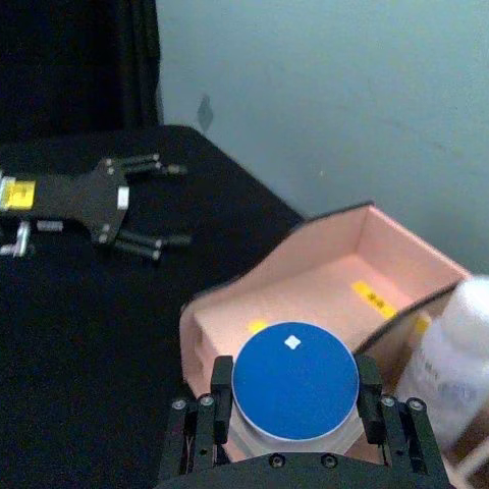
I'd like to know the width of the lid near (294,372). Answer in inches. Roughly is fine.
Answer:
About 2 inches.
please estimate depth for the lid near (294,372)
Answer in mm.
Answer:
About 150 millimetres.
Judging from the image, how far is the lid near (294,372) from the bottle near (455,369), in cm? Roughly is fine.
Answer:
About 10 centimetres.
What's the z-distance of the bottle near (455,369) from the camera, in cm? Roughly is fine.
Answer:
About 20 centimetres.
